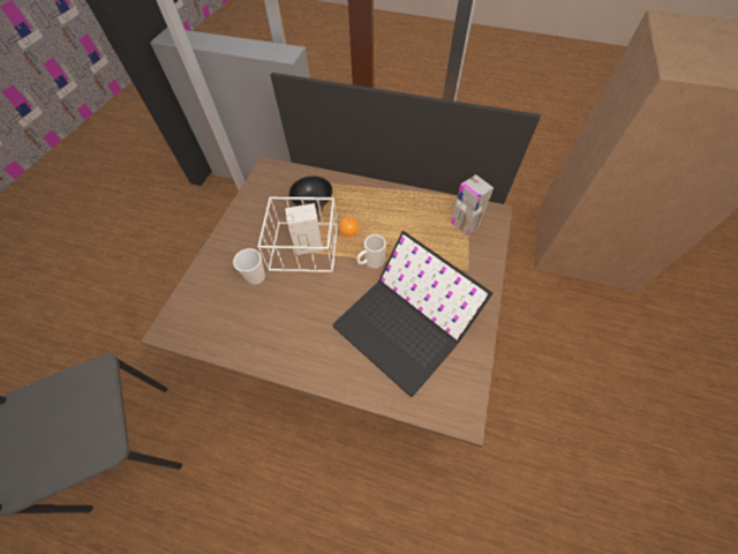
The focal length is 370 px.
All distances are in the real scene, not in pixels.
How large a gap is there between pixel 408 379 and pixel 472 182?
63.8cm

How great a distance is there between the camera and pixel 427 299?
1114 millimetres

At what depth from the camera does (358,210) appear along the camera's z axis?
1.383 m

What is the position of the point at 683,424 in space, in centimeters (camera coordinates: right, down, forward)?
(147.0, 68.8, 174.6)

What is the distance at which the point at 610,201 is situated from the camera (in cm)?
167.2

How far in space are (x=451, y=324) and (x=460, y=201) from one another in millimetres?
419

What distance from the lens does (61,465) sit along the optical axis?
1.277 meters

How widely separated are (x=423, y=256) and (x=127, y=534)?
1688 mm

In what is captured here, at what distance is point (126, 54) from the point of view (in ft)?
6.118

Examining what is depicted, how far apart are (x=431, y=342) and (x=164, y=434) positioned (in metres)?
1.435

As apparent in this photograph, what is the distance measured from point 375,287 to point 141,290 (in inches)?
65.72

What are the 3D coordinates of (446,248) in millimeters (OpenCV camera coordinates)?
(268, -97, 1285)

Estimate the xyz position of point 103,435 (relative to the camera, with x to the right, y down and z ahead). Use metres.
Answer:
(-0.944, 0.563, 1.326)

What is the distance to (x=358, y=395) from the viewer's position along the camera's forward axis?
3.372 feet

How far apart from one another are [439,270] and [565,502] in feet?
4.192

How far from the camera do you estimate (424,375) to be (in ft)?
3.417

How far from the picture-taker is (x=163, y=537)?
154.6 cm

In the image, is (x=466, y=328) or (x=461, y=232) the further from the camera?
(x=461, y=232)

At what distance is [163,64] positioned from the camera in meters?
2.003

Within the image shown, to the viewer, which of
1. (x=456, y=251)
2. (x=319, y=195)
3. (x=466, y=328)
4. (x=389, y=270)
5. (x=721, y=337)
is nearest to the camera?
(x=466, y=328)

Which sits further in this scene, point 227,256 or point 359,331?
point 227,256

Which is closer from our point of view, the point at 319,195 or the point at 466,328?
the point at 466,328

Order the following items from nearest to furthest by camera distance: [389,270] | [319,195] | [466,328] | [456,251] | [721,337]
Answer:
[466,328], [389,270], [456,251], [319,195], [721,337]
